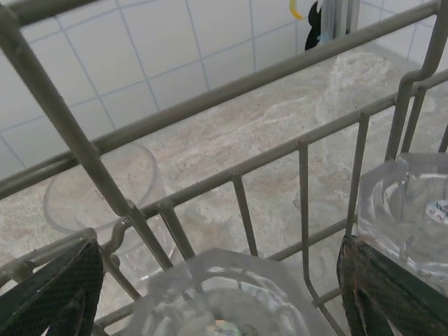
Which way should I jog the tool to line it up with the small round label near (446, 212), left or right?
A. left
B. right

B

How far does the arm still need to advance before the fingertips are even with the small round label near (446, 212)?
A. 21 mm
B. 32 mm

B

